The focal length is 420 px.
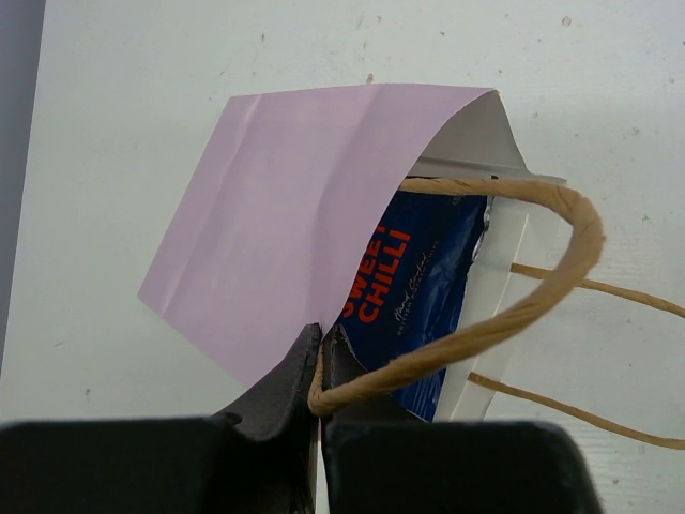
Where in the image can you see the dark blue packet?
(412, 290)

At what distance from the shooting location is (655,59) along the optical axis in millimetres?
320

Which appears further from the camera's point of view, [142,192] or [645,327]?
[142,192]

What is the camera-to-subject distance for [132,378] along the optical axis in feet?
1.100

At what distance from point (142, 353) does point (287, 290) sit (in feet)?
0.684

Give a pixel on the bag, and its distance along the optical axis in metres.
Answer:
(278, 215), 0.221 metres

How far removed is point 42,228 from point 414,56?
13.91 inches

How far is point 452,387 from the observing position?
0.304 m

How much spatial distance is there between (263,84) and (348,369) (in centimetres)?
32.0

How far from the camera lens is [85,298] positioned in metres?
0.349

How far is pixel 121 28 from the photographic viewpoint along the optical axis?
1.244 ft

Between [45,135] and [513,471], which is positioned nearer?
[513,471]

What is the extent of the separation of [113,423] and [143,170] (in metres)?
0.372

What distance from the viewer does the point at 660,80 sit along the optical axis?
318 mm

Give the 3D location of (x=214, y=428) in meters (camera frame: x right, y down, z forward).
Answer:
(-0.011, 0.014, 0.034)

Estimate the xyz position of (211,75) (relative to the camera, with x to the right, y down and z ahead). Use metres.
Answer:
(-0.121, -0.162, 0.362)

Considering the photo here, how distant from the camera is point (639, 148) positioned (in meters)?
0.313

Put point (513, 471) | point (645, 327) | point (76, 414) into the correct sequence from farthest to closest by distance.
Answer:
point (76, 414) → point (645, 327) → point (513, 471)

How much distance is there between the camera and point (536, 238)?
0.310 m
